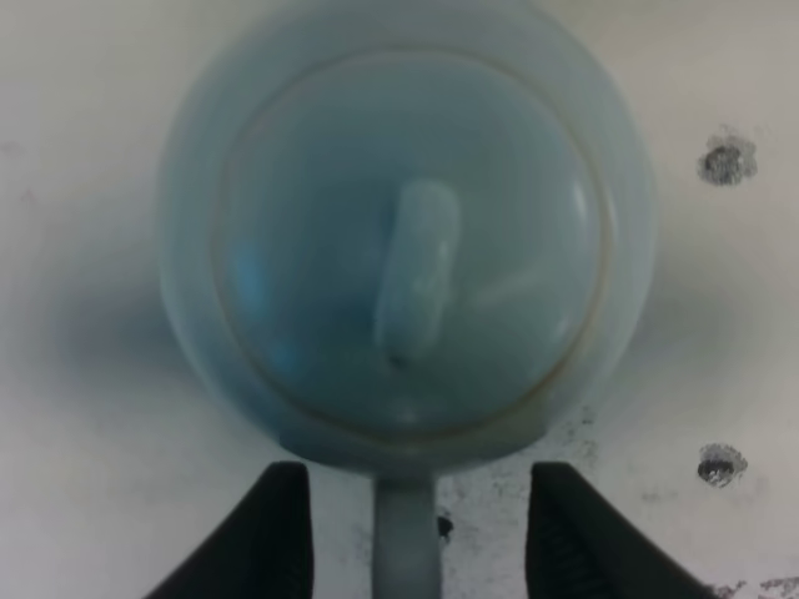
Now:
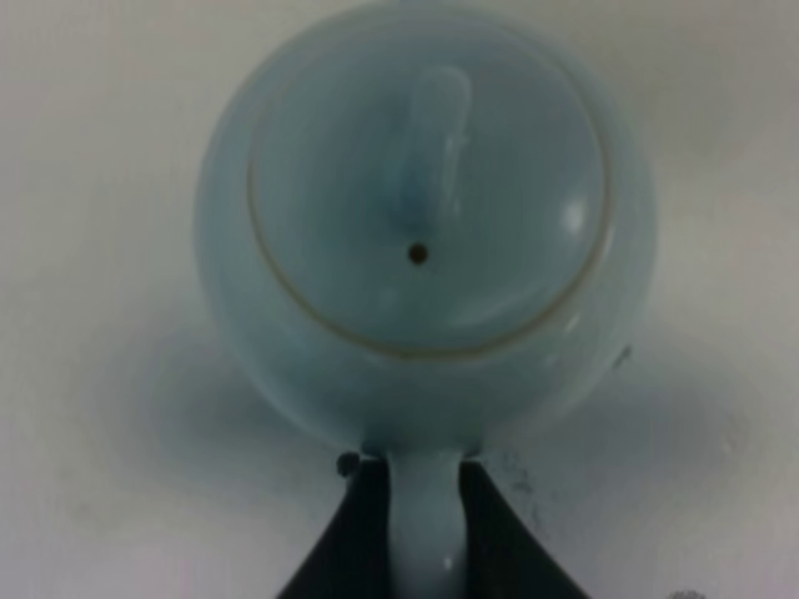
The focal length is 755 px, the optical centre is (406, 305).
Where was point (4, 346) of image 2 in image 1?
out of view
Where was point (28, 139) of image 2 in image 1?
out of view
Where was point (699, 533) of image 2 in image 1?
[759, 379]
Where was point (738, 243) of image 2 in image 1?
out of view
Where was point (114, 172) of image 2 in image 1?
out of view
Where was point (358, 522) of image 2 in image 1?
on the gripper
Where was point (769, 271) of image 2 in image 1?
out of view
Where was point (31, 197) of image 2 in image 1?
out of view
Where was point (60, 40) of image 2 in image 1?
out of view
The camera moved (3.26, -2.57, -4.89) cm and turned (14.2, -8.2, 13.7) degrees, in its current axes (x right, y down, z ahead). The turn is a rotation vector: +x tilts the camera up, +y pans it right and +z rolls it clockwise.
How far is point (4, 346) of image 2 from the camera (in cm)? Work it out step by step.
Match in image 1: out of view, so can't triangulate
Depth by eye ≈ 21.7 cm
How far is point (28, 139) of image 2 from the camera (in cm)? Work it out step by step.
Match in image 1: out of view, so can't triangulate
Depth by eye ≈ 21.5 cm
